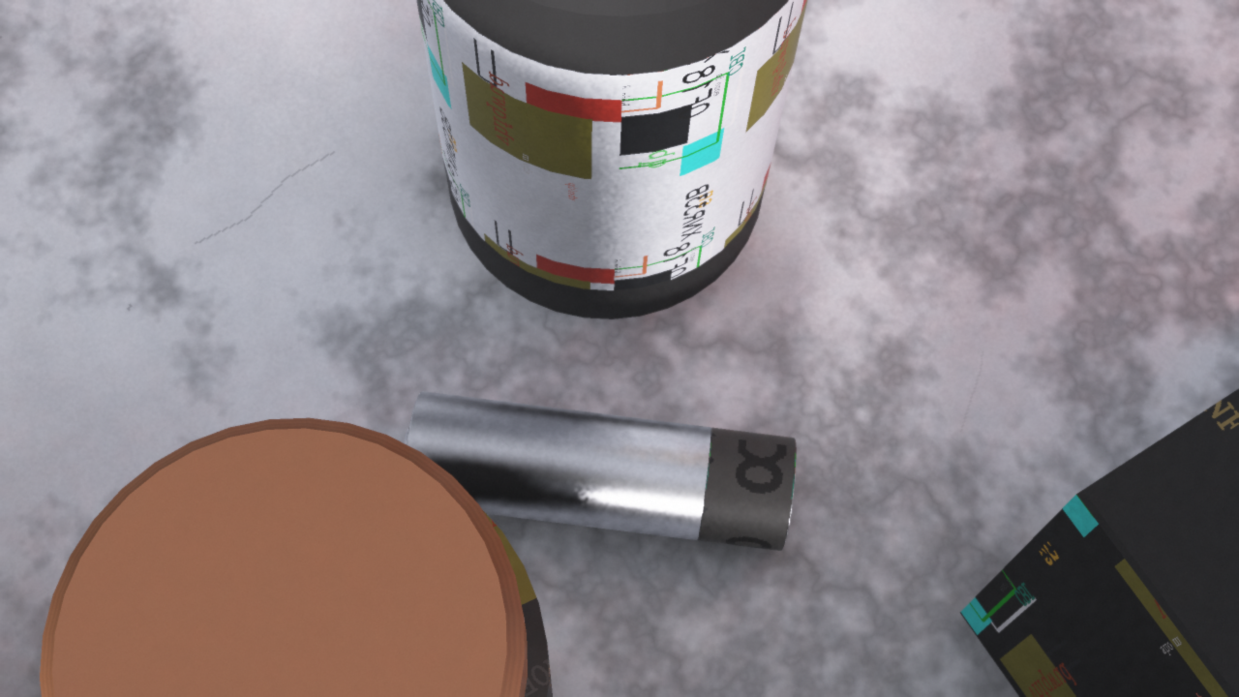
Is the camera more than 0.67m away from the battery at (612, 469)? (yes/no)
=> No
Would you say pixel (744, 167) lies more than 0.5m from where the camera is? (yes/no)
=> No
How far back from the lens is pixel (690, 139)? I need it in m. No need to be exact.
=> 0.27m
